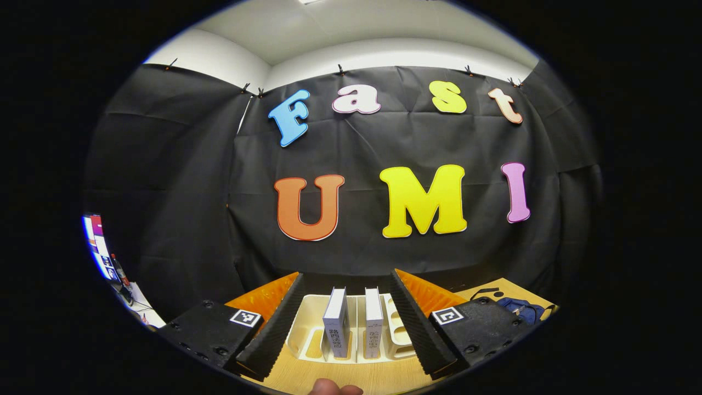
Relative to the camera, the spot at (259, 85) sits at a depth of 683 millimeters.
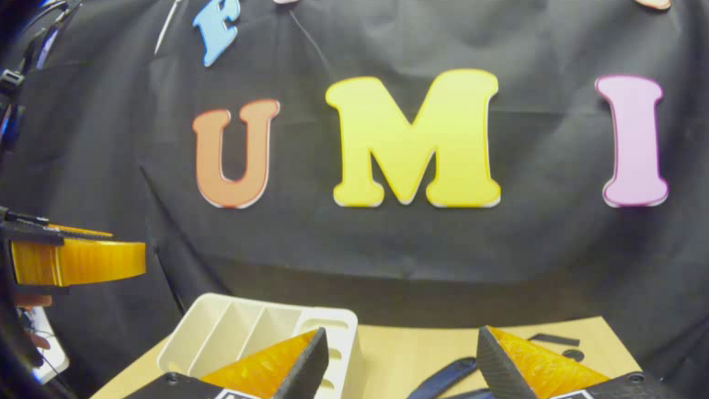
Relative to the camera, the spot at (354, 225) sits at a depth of 701 millimeters.
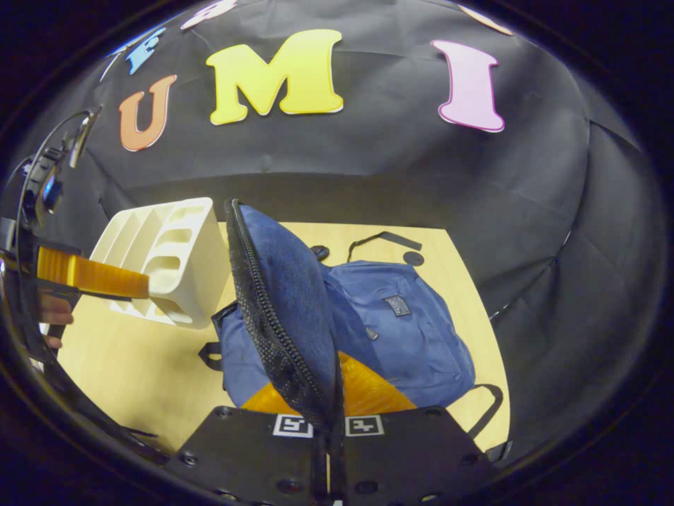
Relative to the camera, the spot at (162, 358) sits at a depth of 330 millimeters.
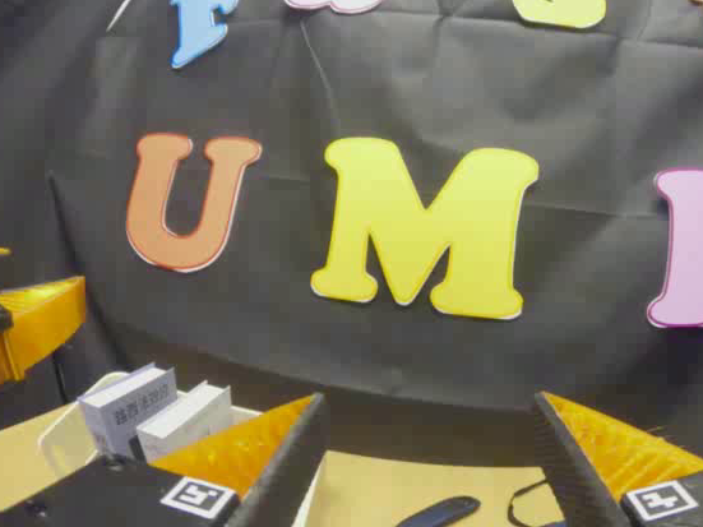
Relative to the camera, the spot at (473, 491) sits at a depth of 640 millimeters.
